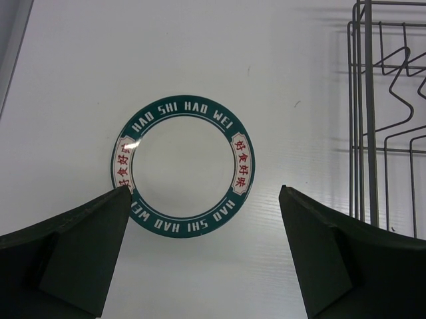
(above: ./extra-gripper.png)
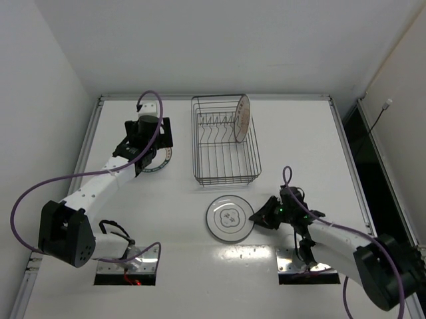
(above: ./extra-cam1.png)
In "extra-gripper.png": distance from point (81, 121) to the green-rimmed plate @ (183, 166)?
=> About 15.8cm, straight-line.
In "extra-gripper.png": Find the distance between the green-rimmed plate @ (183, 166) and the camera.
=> Around 33.6cm.
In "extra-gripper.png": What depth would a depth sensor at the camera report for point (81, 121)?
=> Point (81, 121) sits about 35.7cm away.
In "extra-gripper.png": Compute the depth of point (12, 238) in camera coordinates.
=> It's 7.4cm away.
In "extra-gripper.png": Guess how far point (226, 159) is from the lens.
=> Maybe 33.5cm.
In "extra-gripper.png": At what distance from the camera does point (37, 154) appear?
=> Point (37, 154) sits about 35.1cm away.
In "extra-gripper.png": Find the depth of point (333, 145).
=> The camera is 33.6cm from point (333, 145).
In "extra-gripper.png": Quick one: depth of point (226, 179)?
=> Maybe 33.0cm.
